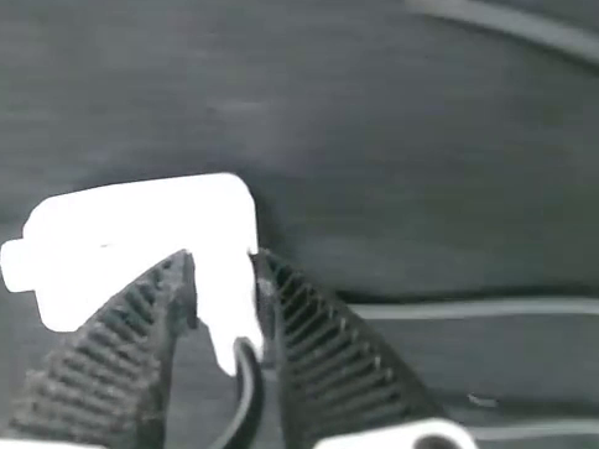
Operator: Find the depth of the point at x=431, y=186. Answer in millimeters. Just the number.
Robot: 130
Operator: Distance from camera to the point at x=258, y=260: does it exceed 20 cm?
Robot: no
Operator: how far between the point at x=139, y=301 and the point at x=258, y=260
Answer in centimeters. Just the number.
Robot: 2.9
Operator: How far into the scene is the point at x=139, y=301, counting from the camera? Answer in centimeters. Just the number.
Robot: 11.0
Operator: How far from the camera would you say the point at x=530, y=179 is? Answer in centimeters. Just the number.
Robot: 13.0
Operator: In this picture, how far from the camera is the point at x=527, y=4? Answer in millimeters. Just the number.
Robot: 113
